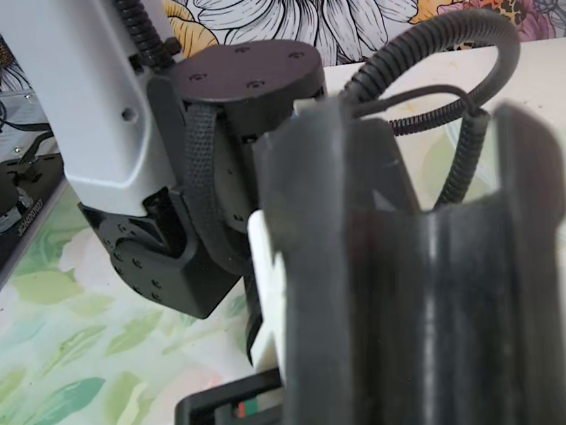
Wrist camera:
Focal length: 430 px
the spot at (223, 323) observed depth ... 32.0 centimeters
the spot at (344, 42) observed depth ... 64.5 centimeters
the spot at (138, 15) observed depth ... 19.7 centimeters
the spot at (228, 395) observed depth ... 14.4 centimeters
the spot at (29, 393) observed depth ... 32.2 centimeters
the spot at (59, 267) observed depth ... 40.6 centimeters
